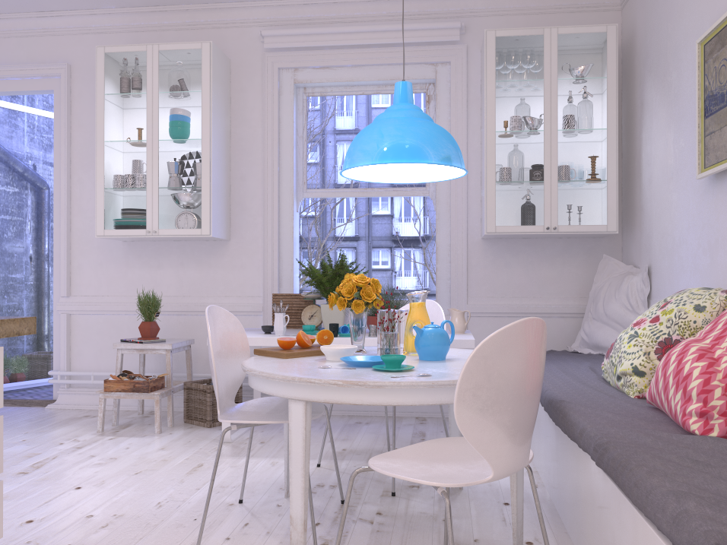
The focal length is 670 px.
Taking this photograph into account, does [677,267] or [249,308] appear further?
[249,308]

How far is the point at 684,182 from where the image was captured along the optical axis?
340 cm

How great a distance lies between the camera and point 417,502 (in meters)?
2.84

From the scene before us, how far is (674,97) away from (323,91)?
2.43 meters

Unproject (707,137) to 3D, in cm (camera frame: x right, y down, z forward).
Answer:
(149, -59, 293)

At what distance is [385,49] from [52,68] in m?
2.49

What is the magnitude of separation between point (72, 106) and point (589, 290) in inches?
157

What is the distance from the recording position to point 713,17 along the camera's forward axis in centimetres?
303

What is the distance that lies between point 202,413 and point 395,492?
1.85m

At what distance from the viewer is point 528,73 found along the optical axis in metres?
4.27

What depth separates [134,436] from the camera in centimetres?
406

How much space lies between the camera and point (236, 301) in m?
4.88

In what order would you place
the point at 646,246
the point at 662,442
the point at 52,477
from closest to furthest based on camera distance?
1. the point at 662,442
2. the point at 52,477
3. the point at 646,246

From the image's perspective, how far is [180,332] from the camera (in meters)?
4.93

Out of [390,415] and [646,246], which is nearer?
[646,246]

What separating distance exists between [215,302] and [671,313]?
10.5ft

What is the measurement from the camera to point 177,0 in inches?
189

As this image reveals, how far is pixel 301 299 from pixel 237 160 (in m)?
1.17

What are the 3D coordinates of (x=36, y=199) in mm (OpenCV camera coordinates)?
(-2851, -637, 5907)

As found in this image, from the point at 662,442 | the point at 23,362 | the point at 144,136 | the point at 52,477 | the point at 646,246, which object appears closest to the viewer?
the point at 662,442

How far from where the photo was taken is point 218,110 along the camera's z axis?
465 cm

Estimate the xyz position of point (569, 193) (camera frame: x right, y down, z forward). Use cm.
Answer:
(129, -50, 423)
